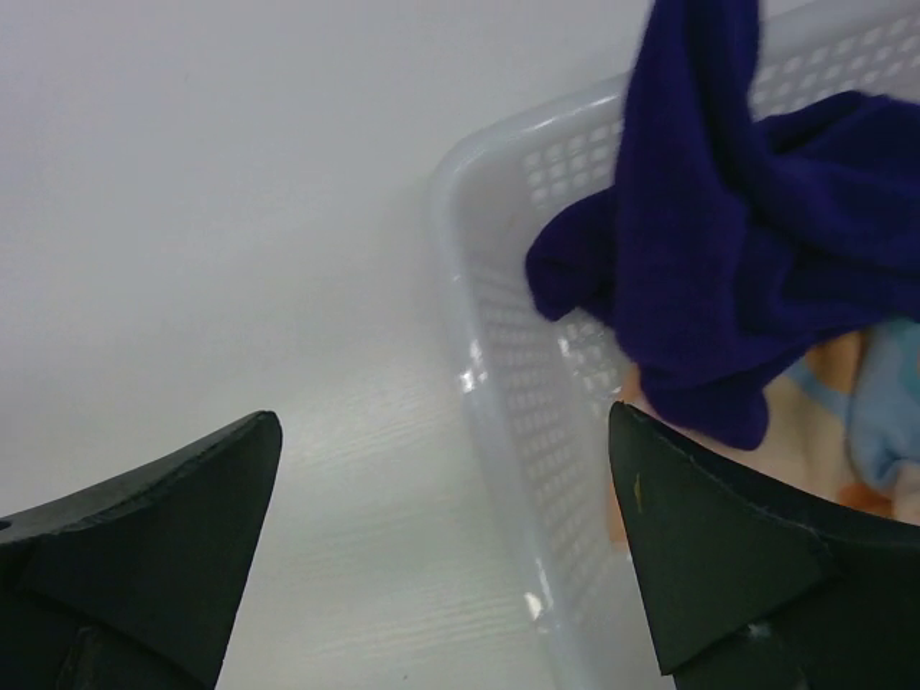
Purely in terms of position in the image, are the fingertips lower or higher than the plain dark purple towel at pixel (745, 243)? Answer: lower
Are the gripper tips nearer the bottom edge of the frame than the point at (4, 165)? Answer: yes
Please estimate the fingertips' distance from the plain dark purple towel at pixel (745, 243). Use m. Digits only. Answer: 0.156
